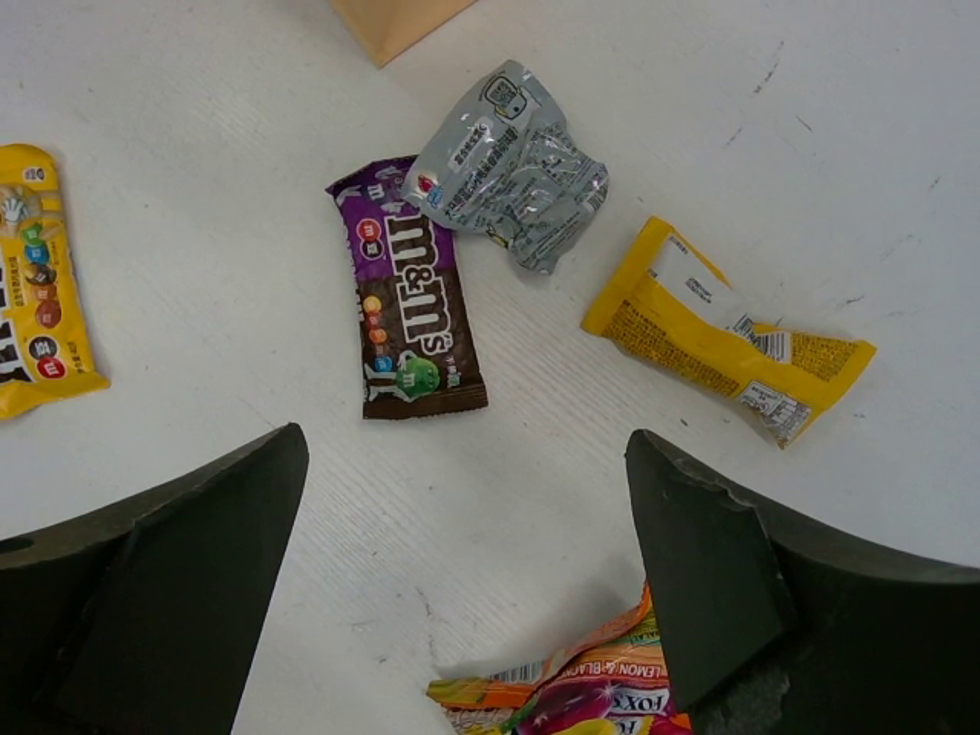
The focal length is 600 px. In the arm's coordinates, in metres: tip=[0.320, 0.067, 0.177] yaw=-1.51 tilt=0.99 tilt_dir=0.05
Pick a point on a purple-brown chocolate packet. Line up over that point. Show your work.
Purple-brown chocolate packet: pixel (417, 340)
Where the gripper would land: (474, 439)
Offset right in the picture ≈ -0.028 m
Offset up in the picture ≈ 0.048 m
Picture right, in the arm's axes = (cos(yaw), sin(yaw)) = (cos(-1.51), sin(-1.51)) = (0.061, -0.998)
Picture up, in the arm's axes = (-sin(yaw), cos(yaw)) = (0.998, 0.061)
Move = offset right × picture right + offset up × picture up = -0.028 × (0.061, -0.998) + 0.048 × (0.998, 0.061) = (0.046, 0.031) m
Target = tip + move = (0.320, 0.067) + (0.046, 0.031) = (0.366, 0.098) m
Length of the move = √(0.046² + 0.031²) = 0.055 m
Lined up already (within 0.02 m)? 0.055 ≥ 0.02, so no
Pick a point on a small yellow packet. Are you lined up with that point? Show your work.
Small yellow packet: pixel (668, 307)
Where the gripper would land: (474, 439)
Offset right in the picture ≈ 0.093 m
Offset up in the picture ≈ 0.063 m
Picture right, in the arm's axes = (cos(yaw), sin(yaw)) = (cos(-1.51), sin(-1.51)) = (0.061, -0.998)
Picture up, in the arm's axes = (-sin(yaw), cos(yaw)) = (0.998, 0.061)
Move = offset right × picture right + offset up × picture up = 0.093 × (0.061, -0.998) + 0.063 × (0.998, 0.061) = (0.069, -0.089) m
Target = tip + move = (0.320, 0.067) + (0.069, -0.089) = (0.389, -0.022) m
Length of the move = √(0.069² + (-0.089)²) = 0.113 m
Lined up (within 0.02 m)? 0.113 ≥ 0.02, so no
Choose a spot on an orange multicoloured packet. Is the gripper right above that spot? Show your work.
Orange multicoloured packet: pixel (604, 685)
Where the gripper would land: (474, 439)
Offset right in the picture ≈ 0.057 m
Offset up in the picture ≈ -0.104 m
Picture right, in the arm's axes = (cos(yaw), sin(yaw)) = (cos(-1.51), sin(-1.51)) = (0.061, -0.998)
Picture up, in the arm's axes = (-sin(yaw), cos(yaw)) = (0.998, 0.061)
Move = offset right × picture right + offset up × picture up = 0.057 × (0.061, -0.998) + (-0.104) × (0.998, 0.061) = (-0.100, -0.063) m
Target = tip + move = (0.320, 0.067) + (-0.100, -0.063) = (0.220, 0.004) m
Length of the move = √((-0.100)² + (-0.063)²) = 0.118 m
Lined up (within 0.02 m)? 0.118 ≥ 0.02, so no
